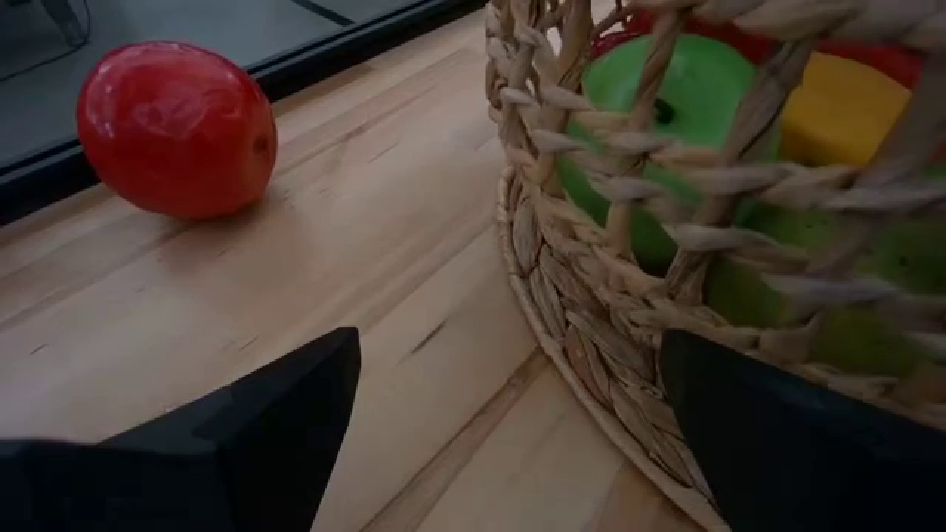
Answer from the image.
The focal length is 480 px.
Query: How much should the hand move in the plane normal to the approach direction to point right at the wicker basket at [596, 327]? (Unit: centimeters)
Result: right 3.9 centimeters / down 3.5 centimeters
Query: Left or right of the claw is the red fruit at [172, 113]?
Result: left
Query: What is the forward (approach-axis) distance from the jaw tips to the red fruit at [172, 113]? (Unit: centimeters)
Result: approx. 10.5 centimeters
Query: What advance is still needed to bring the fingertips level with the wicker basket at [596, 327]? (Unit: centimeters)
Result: approx. 8.4 centimeters
